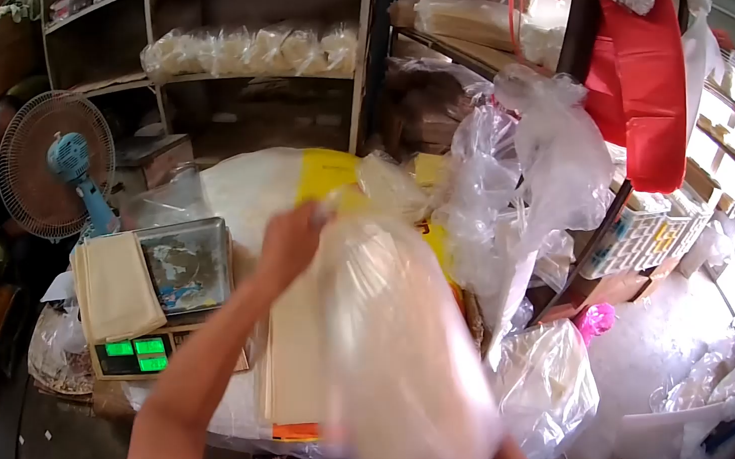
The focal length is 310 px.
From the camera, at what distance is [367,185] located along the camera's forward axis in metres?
0.908

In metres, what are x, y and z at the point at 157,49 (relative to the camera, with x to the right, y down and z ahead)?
(-0.657, -0.567, 0.682)

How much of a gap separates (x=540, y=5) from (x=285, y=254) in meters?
1.452

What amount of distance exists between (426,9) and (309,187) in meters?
0.617

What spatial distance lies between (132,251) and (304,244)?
41.4 centimetres

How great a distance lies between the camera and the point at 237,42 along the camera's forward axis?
0.722 m

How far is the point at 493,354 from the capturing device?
0.661m

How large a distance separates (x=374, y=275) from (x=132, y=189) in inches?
36.62

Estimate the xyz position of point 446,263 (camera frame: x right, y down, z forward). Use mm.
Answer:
(177, 76, 682)

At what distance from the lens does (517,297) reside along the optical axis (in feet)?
1.915

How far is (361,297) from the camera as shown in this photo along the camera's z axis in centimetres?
29.7

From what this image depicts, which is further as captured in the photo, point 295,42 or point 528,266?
point 295,42

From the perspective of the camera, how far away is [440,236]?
0.728m

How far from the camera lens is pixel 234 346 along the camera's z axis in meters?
0.280

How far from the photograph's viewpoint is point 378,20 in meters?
1.225

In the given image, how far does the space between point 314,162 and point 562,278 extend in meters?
0.829

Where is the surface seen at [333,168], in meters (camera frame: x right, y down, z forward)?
(-0.107, -0.190, 0.956)

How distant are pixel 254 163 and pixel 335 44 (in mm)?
444

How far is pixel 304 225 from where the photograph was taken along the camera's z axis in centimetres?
32.9
